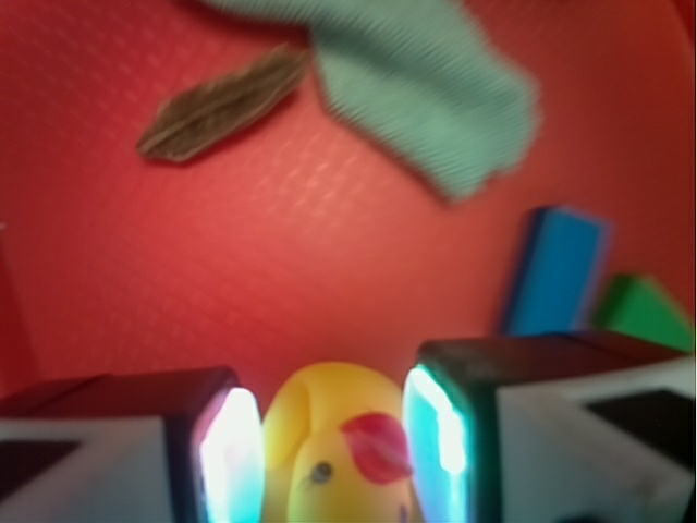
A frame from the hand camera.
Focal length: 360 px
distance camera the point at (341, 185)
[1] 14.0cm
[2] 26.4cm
1
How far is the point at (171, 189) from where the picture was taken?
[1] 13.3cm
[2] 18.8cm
1
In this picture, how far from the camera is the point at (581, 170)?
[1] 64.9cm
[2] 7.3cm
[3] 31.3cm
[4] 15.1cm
4
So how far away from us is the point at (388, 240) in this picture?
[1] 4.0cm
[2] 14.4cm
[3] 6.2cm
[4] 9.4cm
2
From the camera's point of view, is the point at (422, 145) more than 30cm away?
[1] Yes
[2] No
2
